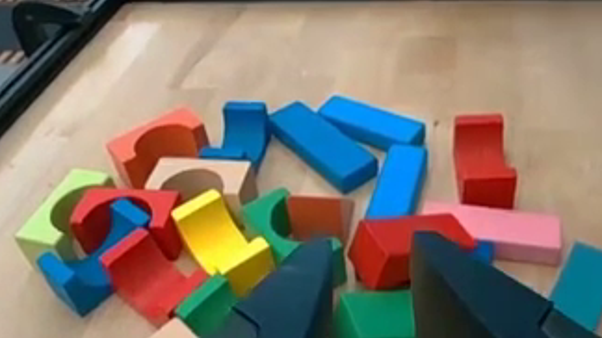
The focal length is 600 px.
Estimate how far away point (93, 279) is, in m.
0.330
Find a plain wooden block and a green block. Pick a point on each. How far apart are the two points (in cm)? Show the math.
Plain wooden block: at (168, 337), depth ≈ 28.0 cm
Green block: at (205, 309), depth ≈ 29.6 cm
Gap across the image ≈ 1.7 cm
Depth gap = 29.6 − 28.0 = 1.6 cm
Straight-line distance = √(gap across the image² + depth gap²) = √(1.7² + 1.6²) = 2.3 cm
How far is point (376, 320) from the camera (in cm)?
28.7
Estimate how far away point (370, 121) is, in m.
0.415
